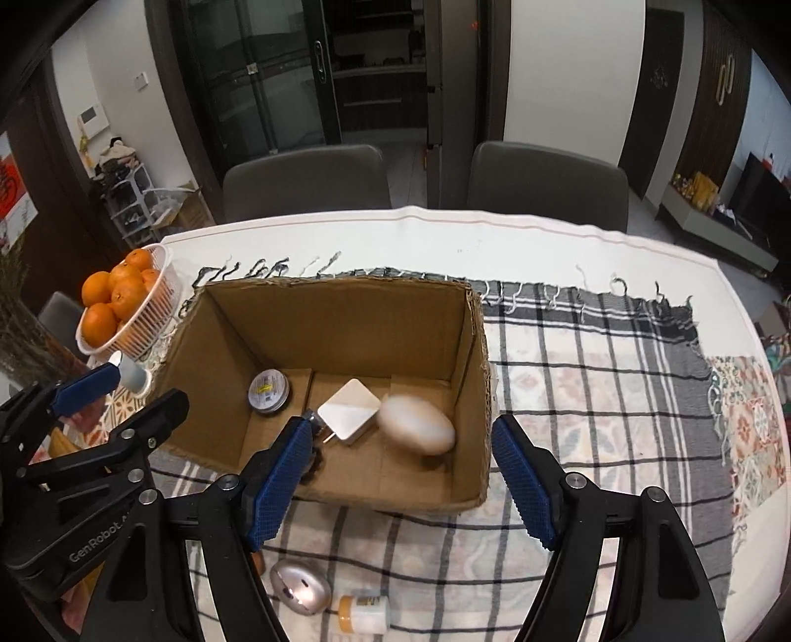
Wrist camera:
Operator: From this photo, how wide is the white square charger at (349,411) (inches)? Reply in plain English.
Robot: Width-wise, the white square charger at (349,411) comes in at 2.1 in.
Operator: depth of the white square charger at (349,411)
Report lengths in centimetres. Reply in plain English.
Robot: The white square charger at (349,411) has a depth from the camera of 28.6 cm.
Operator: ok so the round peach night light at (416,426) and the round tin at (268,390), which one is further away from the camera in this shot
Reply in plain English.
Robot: Between the round peach night light at (416,426) and the round tin at (268,390), the greater distance from the camera belongs to the round tin.
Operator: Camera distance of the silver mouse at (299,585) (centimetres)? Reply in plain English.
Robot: The silver mouse at (299,585) has a depth from the camera of 19.2 cm.
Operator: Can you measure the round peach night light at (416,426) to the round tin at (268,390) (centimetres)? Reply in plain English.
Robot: distance from the round peach night light at (416,426) to the round tin at (268,390) is roughly 16.0 cm
